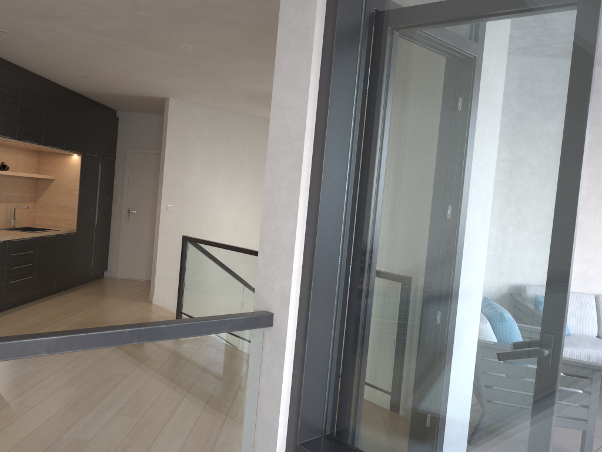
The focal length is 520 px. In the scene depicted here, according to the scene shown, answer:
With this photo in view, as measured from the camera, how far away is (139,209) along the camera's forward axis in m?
8.45

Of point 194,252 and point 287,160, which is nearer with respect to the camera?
point 287,160

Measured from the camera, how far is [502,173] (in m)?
1.46

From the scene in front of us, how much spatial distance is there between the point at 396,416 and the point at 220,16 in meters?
2.84

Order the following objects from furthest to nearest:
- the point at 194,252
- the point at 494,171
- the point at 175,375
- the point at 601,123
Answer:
the point at 194,252 → the point at 175,375 → the point at 494,171 → the point at 601,123

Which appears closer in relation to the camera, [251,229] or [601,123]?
[601,123]

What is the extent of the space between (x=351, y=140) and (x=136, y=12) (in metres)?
2.44

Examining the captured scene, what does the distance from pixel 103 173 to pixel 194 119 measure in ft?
6.43

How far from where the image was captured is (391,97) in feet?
5.74

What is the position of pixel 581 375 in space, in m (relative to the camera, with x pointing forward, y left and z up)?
(1.30, -0.70, -0.37)

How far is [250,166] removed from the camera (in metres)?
7.75

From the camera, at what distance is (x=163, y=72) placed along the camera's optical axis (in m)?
5.32

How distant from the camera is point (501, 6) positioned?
1.48m

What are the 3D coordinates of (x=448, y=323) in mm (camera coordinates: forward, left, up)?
(1569, -443, -293)

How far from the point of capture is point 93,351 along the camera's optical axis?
147 cm

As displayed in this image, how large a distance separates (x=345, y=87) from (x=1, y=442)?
58.2 inches

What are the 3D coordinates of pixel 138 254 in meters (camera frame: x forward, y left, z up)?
(8.48, 2.64, -0.46)

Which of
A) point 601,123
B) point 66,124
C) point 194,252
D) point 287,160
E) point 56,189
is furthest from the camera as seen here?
point 56,189

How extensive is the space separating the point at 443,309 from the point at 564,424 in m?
0.43

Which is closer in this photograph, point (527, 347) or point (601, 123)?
point (601, 123)

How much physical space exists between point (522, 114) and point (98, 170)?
7.36m

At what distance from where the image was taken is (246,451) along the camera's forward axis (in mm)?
1897

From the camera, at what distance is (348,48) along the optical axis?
183cm
